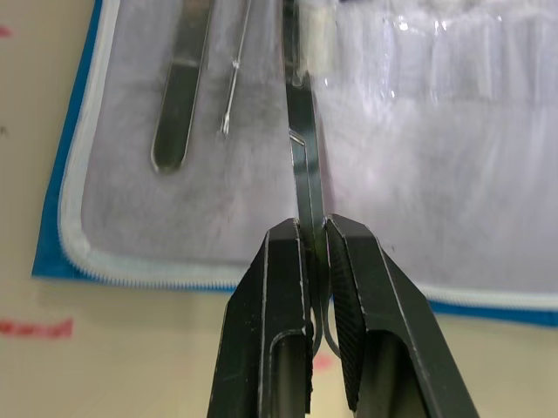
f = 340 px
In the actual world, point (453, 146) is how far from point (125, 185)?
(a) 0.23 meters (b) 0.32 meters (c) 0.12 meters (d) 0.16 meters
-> (c)
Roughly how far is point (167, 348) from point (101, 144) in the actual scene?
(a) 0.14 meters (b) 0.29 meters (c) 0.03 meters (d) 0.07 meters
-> (d)
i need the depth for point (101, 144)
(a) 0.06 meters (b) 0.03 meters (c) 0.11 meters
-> (c)
